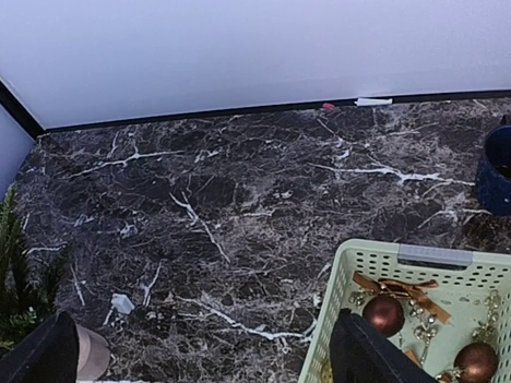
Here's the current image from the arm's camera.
Question: Which side of the gripper, from the camera's view, would a correct description put the brown ribbon bow near column 395, row 288 on, left or right?
Answer: right

Question: Where would you grab the brown ribbon bow near column 395, row 288, its right or left side, to pull it in toward the middle of the image?
Answer: left

